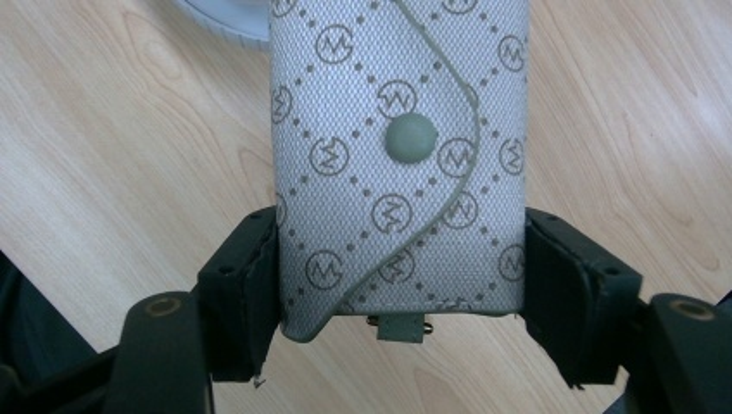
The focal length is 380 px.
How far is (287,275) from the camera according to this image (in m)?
0.085

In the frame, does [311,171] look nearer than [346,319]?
Yes

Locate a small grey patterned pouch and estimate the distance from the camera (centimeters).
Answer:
(397, 164), 7.9 centimeters

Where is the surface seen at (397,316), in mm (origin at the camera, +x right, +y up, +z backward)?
(7, -25, -85)

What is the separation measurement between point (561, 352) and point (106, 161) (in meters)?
0.234

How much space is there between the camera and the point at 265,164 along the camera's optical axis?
0.731 feet

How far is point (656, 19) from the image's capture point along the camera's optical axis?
10.46 inches

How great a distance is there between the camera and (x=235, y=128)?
0.720ft

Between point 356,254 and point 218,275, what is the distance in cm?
2.8

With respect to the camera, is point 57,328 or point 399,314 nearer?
point 399,314

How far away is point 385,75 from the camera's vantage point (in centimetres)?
7.7

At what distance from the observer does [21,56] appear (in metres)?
0.200

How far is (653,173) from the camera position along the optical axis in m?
0.268

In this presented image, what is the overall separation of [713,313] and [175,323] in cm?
9.0

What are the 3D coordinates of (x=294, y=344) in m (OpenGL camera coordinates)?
(-0.043, -0.084, -0.229)

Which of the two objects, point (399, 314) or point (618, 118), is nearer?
point (399, 314)

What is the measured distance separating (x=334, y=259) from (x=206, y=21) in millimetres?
186

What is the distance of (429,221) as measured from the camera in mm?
80
